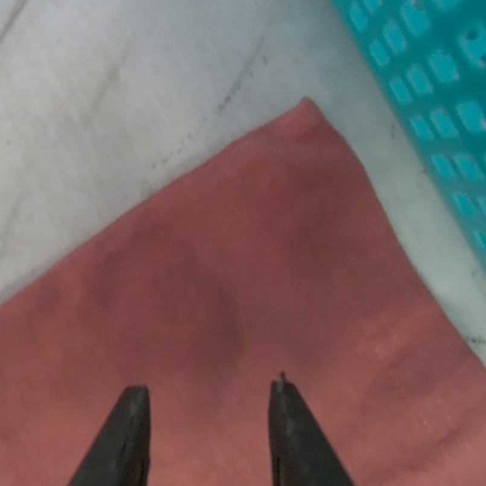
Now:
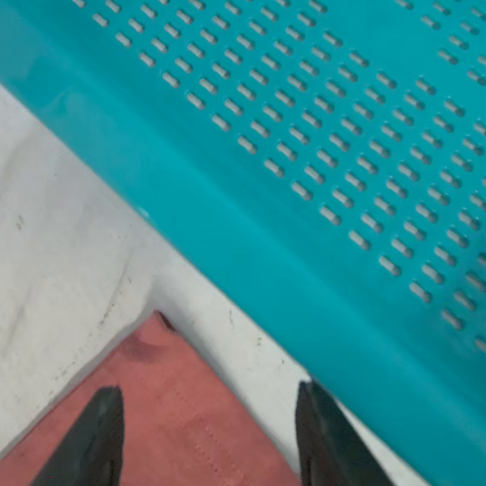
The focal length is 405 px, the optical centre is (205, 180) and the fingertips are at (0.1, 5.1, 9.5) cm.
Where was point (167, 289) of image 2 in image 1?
[312, 82]
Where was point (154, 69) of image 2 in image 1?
out of view
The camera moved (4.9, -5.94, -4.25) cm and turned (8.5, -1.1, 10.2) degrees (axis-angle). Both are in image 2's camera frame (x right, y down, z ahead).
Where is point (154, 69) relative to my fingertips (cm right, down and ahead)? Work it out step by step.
Match in image 1: out of view, so can't triangulate
Depth ≈ 18.8 cm
Right of the camera ≈ -2.4 cm
Down from the camera ≈ -4.8 cm
From the fingertips = (right, down, depth) − fingertips = (-2.4, -4.8, 18.8) − (0.1, 5.1, 9.5) = (-2.5, -9.9, 9.3) cm
Is that point where the fingertips would close? no
